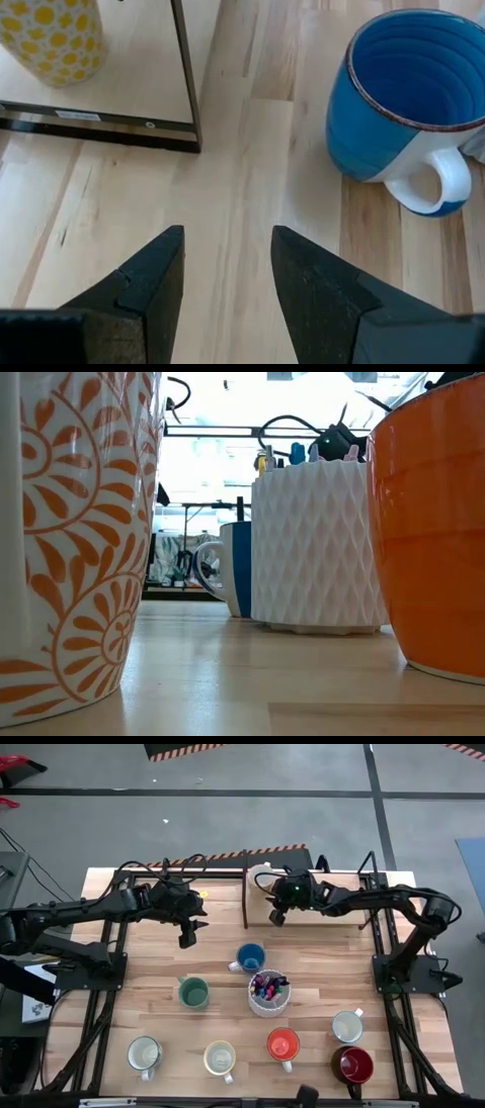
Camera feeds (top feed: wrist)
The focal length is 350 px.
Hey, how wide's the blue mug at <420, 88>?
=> approx. 78 mm
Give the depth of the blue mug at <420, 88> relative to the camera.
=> approx. 242 mm
